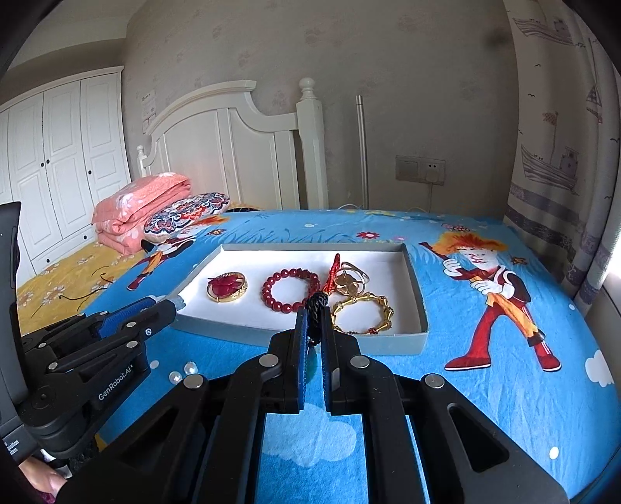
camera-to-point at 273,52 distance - 725 millimeters
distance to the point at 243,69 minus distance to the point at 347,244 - 474 millimeters
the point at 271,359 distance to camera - 75 millimeters
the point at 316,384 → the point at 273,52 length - 1122 millimeters
